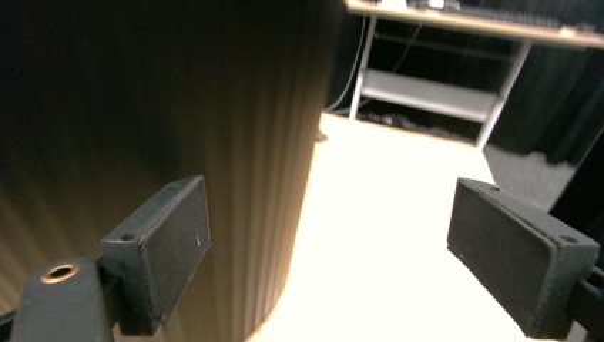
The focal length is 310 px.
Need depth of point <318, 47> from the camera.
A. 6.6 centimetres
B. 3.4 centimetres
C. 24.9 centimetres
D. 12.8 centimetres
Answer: D. 12.8 centimetres
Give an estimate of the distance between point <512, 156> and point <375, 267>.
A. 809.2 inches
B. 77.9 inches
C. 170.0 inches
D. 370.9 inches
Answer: B. 77.9 inches
